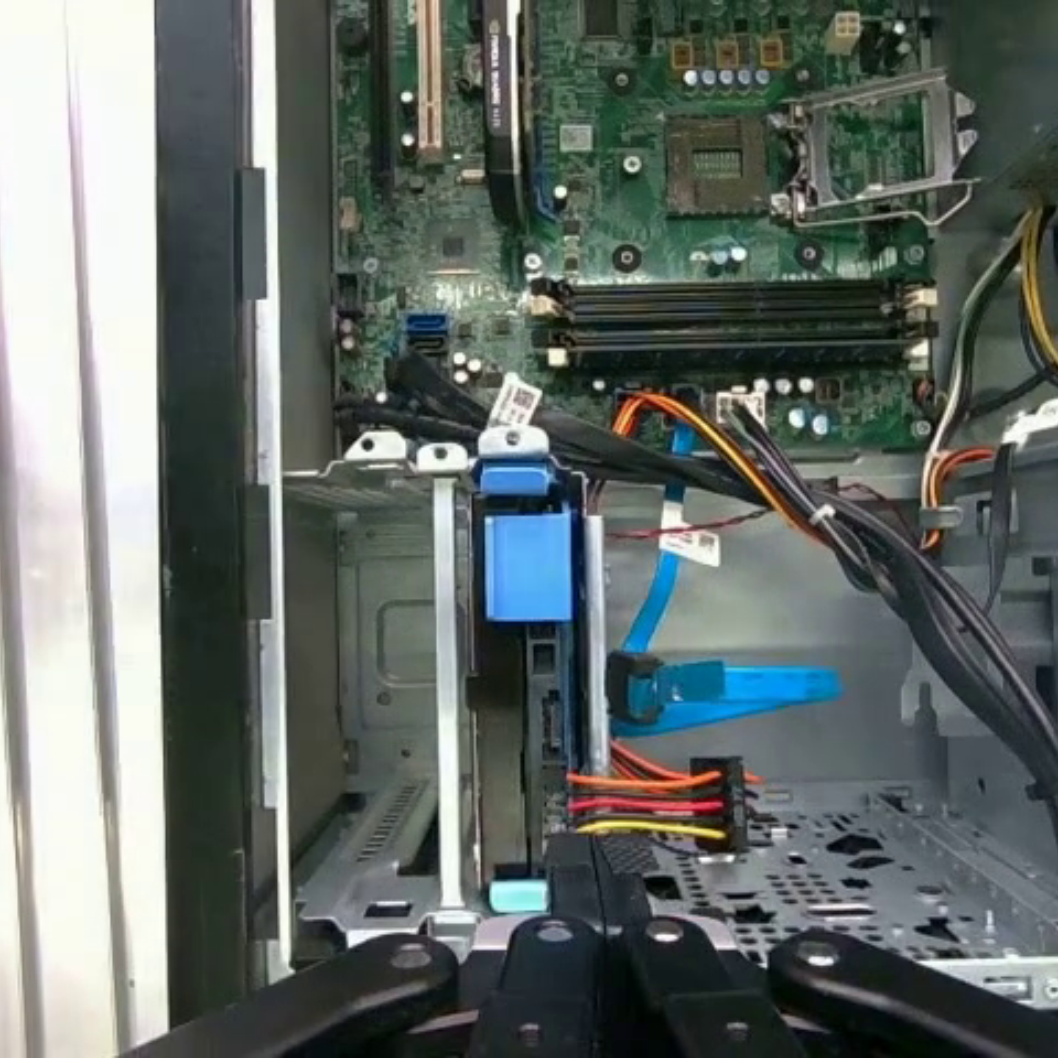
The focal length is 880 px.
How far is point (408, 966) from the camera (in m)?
0.108
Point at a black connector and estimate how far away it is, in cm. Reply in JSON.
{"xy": [730, 765], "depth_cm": 22.7}
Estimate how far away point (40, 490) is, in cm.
38.3
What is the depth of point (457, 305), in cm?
36.2
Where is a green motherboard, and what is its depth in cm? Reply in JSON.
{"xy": [646, 98], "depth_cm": 36.4}
